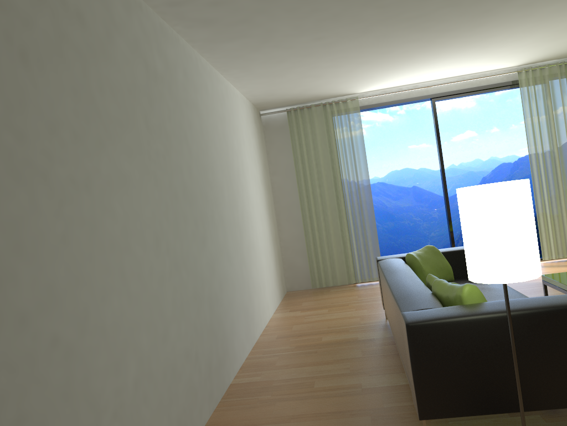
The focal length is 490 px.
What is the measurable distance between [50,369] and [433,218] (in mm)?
12187

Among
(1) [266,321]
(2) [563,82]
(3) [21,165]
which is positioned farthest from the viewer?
(2) [563,82]

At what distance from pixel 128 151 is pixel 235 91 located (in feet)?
10.4

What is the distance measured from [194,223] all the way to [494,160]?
1083 centimetres

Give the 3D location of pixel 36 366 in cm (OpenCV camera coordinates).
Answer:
(-80, 50, 159)

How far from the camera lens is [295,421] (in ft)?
9.56

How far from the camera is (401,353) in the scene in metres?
3.07

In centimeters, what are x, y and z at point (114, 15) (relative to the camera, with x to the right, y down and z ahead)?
(-88, -103, 256)

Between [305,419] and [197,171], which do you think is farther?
[197,171]

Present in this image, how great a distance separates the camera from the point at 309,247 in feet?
23.0

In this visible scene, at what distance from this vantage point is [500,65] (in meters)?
6.32

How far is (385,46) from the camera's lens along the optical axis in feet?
15.5

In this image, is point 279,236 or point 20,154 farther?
point 279,236

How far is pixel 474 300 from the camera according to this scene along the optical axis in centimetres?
260

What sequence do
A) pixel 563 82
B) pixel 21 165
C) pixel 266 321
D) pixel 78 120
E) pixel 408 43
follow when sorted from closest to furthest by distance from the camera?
pixel 21 165, pixel 78 120, pixel 408 43, pixel 266 321, pixel 563 82

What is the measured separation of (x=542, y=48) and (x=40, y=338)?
6.08 m

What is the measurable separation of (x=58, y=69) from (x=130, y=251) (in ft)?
2.86

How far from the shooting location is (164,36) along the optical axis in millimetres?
3306

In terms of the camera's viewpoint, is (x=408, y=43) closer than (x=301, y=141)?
Yes

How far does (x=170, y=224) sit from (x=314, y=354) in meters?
1.86

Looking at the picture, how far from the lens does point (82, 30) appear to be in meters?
2.20

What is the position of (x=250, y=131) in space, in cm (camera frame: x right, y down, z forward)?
(-41, -100, 602)

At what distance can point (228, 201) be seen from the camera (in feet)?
14.5
